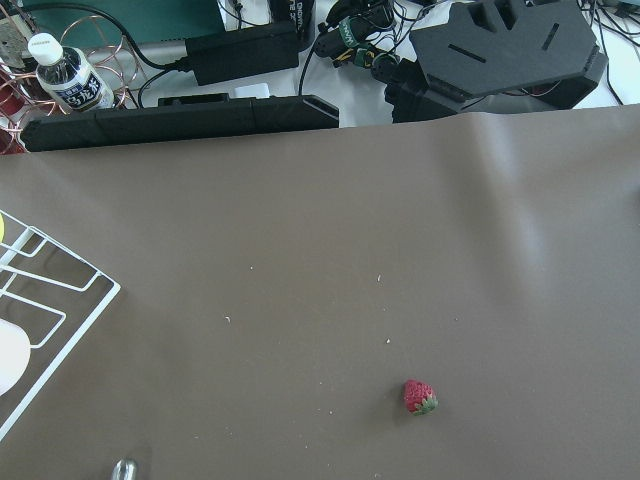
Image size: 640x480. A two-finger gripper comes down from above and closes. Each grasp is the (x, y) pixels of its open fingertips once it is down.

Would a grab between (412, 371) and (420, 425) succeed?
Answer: Yes

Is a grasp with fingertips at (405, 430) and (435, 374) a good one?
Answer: Yes

